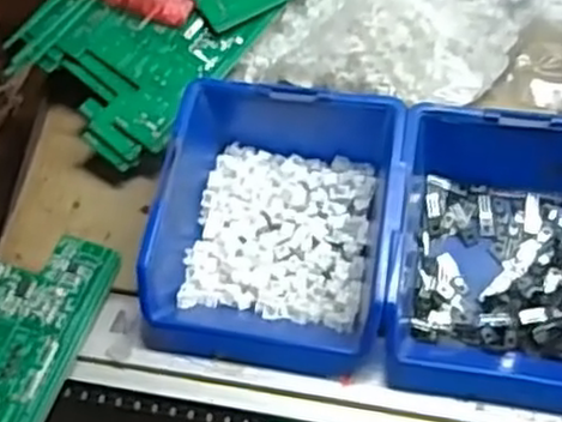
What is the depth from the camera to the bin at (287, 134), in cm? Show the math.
Edges: (287, 86), (251, 365)
Real size across the line of sight ≈ 14.7 cm
Size in the image = √((287 − 251)² + (365 − 86)²) = 281 px
Focal length ≈ 830 px
Depth = focal length × real size / size in the image = 830 × 14.7 / 281 = 43.4 cm
